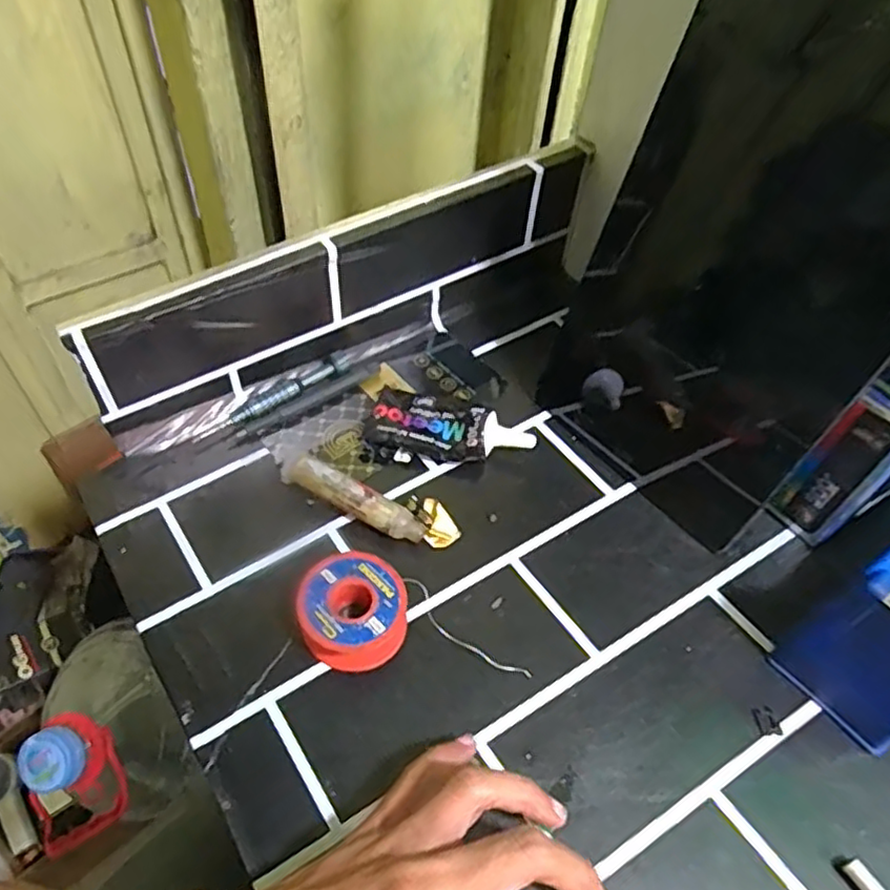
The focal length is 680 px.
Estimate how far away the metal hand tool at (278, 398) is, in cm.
44.4
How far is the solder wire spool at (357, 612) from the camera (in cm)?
34.8
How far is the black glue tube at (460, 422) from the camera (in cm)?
41.9
